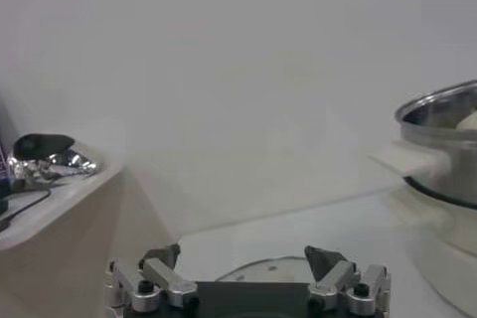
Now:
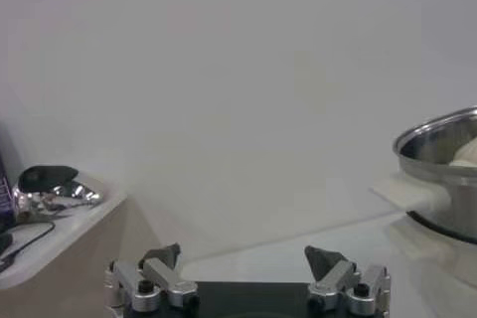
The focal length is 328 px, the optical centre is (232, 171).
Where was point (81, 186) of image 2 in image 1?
[78, 155]
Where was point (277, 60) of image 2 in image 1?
[279, 29]
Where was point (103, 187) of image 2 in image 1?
[100, 157]
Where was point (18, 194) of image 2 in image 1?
[13, 162]
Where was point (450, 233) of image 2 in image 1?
[449, 199]
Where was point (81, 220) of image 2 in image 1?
[78, 188]
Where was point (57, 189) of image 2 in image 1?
[53, 157]
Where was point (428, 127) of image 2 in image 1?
[432, 98]
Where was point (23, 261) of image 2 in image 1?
[19, 225]
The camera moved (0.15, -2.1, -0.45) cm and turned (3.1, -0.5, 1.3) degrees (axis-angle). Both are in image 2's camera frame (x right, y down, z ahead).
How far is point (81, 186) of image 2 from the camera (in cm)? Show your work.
Match in image 1: (78, 155)
Lens distortion: small
Corrected for the turn = (78, 155) rotated by (-3.1, 0.5, -1.3) degrees = (81, 176)
Parallax in y = 176 − 186 = -10 px
Pixels from centre = 176 − 171 = 5 px
Depth = (focal length × move down − pixels from centre × move ahead) / parallax = (328 × (-2.1) − 5 × (-0.45)) / (-10) = (-688.8 − (-2.25)) / (-10) = -686.55 / (-10) = 68.7 cm
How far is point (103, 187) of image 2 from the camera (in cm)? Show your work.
Match in image 1: (100, 157)
Lens distortion: small
Corrected for the turn = (100, 157) rotated by (-3.1, 0.5, -1.3) degrees = (103, 178)
Parallax in y = 178 − 187 = -9 px, too small to triangulate
Estimated depth ≈ 74.3 cm
